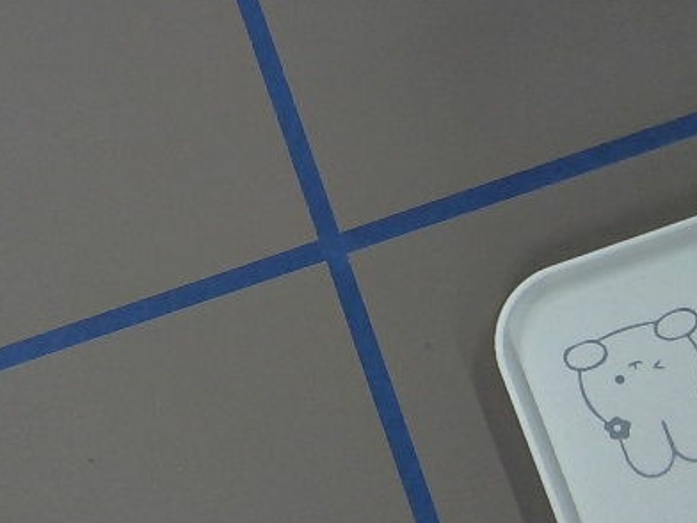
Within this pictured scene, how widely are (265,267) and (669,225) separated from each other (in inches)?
7.05

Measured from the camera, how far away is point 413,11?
0.38 meters

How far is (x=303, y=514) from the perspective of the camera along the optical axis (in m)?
0.37

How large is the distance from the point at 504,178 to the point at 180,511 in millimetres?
207

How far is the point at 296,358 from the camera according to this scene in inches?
14.63

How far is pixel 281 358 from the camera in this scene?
0.37 meters

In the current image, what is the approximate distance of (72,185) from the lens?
14.70 inches

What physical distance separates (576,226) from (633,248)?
25 mm

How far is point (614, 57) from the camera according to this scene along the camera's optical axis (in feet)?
1.26

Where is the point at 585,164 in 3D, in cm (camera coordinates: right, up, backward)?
(10.5, 4.4, -38.1)

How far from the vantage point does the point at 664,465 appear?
372mm

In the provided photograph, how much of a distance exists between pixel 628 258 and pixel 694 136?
0.06 m

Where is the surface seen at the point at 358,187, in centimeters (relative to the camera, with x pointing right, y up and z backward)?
(0.4, 3.4, -37.7)

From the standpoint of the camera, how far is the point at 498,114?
381mm

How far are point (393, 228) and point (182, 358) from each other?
112mm

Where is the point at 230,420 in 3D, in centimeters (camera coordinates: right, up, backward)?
(-5.3, -7.1, -36.9)

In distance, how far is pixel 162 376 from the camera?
0.37 metres

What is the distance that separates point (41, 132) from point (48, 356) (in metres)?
0.10
